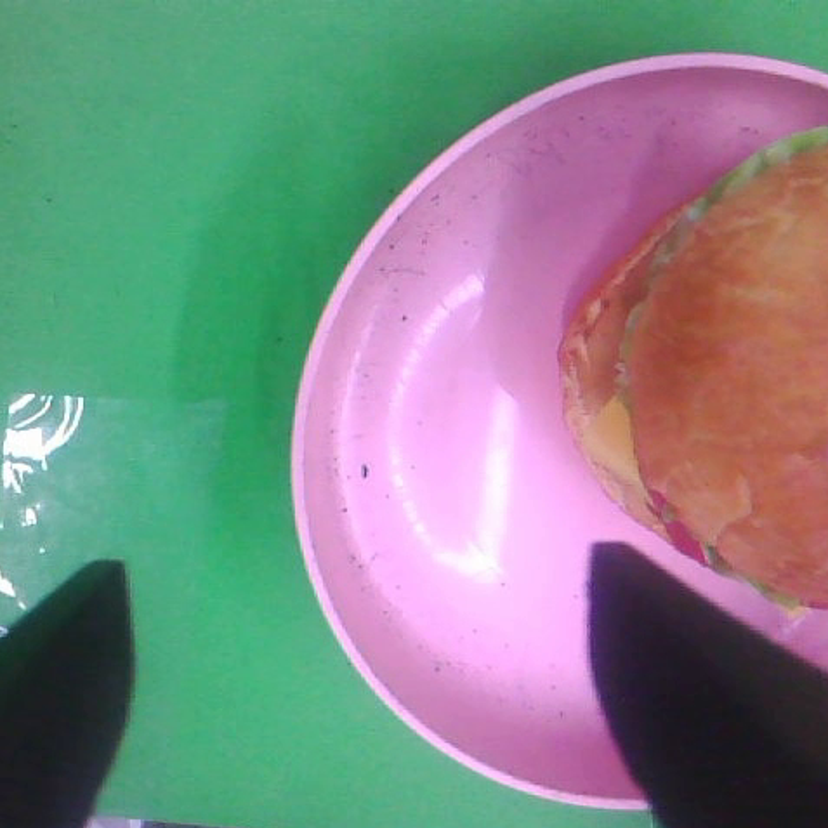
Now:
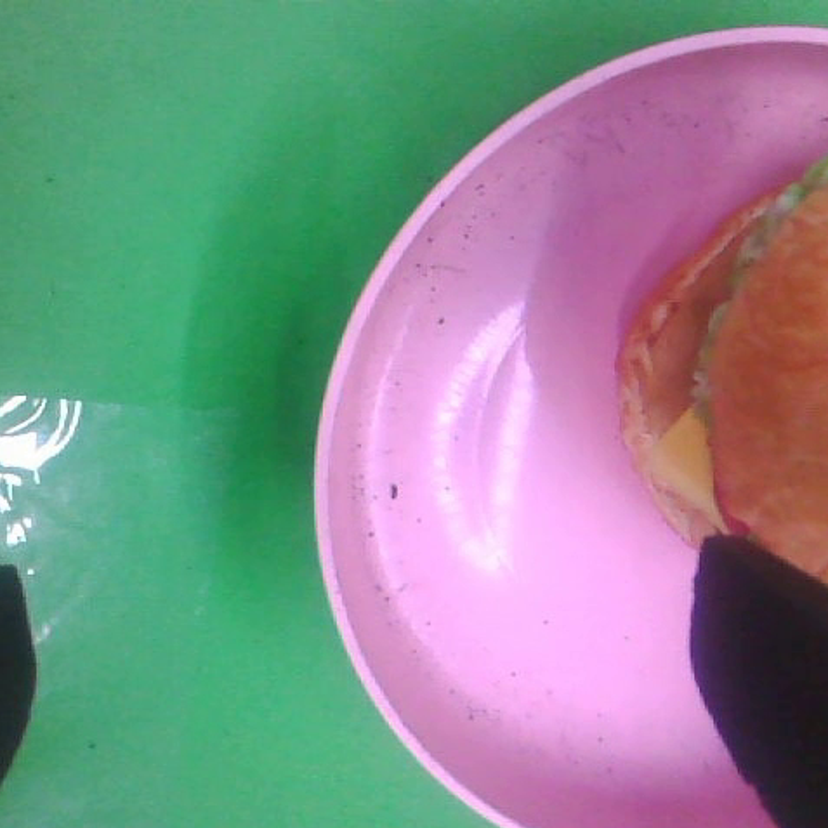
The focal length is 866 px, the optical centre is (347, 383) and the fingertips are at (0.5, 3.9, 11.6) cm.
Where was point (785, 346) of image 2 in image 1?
[685, 341]
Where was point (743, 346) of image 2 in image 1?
[654, 340]
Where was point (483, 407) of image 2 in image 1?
[444, 394]
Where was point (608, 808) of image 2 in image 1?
[559, 745]
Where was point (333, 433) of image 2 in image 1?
[308, 420]
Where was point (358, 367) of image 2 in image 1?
[329, 360]
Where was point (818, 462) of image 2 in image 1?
[711, 440]
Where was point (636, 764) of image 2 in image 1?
[584, 708]
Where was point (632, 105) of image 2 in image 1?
[571, 121]
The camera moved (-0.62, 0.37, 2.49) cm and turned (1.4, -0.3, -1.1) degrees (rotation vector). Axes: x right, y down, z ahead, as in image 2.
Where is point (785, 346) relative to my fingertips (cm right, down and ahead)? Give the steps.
Match in image 1: (685, 341)
Lens distortion: small
With the camera's turn undone = (685, 341) rotated by (-1.4, 0.3, 1.1) degrees = (691, 369)
Disparity in x = 691 − 785 = -94 px
Pixels from centre = 691 − 347 = 344 px
Depth = (focal length × move right − pixels from centre × move ahead) ÷ disparity = (866 × (-0.62) − 344 × 2.49) ÷ (-94) = (-536.92 − 856.56) ÷ (-94) = -1393.48 ÷ (-94) = 14.8 cm
Right of the camera = (x − centre x) × depth ÷ focal length = (785 − 347) × 14.8 ÷ 866 = 7.5 cm
Down from the camera = (y − centre y) × depth ÷ focal length = (346 − 383) × 14.8 ÷ 866 = -0.6 cm
Offset = (right, down, depth) − fingertips = (7.5, -0.6, 14.8) − (0.5, 3.9, 11.6) = (7.0, -4.5, 3.2) cm
Between the fingers? no
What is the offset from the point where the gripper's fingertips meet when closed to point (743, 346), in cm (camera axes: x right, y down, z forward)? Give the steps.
Match in image 1: (654, 340)
Lens distortion: small
With the camera's turn undone = (654, 340) rotated by (-1.4, 0.3, 1.1) degrees = (659, 367)
Disparity in x = 659 − 743 = -84 px
Pixels from centre = 659 − 347 = 312 px
Depth = (focal length × move right − pixels from centre × move ahead) ÷ disparity = (866 × (-0.62) − 312 × 2.49) ÷ (-84) = (-536.92 − 776.88) ÷ (-84) = -1313.8 ÷ (-84) = 15.6 cm
Right of the camera = (x − centre x) × depth ÷ focal length = (743 − 347) × 15.6 ÷ 866 = 7.1 cm
Down from the camera = (y − centre y) × depth ÷ focal length = (346 − 383) × 15.6 ÷ 866 = -0.7 cm
Offset = (right, down, depth) − fingertips = (7.1, -0.7, 15.6) − (0.5, 3.9, 11.6) = (6.6, -4.6, 4.0) cm
Between the fingers? no
